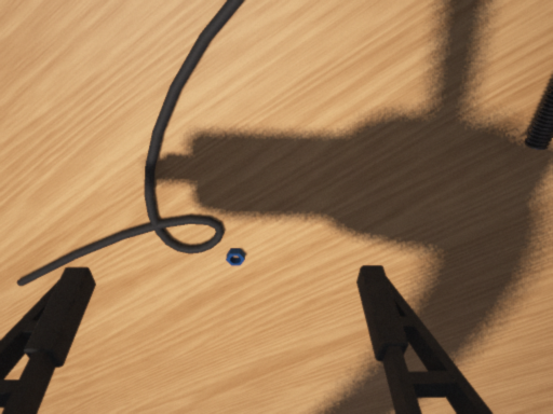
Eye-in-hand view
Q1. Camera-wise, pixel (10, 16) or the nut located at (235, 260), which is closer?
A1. Pixel (10, 16) is nearer.

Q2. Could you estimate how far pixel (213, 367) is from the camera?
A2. 30.3 centimeters or so.

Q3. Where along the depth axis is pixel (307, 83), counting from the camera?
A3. Pixel (307, 83) sits about 16.4 centimeters away.

